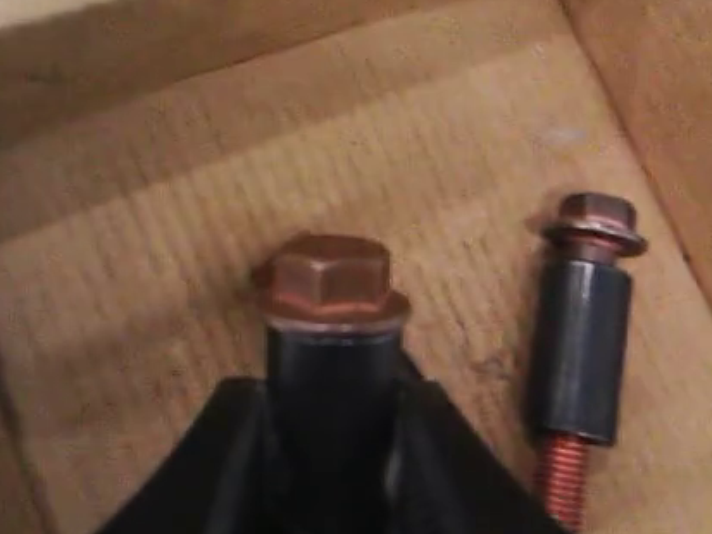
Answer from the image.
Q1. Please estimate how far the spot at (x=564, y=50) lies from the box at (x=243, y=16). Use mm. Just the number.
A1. 82

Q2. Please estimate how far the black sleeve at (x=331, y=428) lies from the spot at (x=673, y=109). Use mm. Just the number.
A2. 121

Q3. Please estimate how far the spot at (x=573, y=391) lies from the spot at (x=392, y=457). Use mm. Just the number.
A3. 69

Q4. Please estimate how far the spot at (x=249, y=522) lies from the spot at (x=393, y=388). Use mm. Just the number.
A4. 24

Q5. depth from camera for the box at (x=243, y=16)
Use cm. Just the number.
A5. 15.3

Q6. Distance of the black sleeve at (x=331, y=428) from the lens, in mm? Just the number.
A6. 104

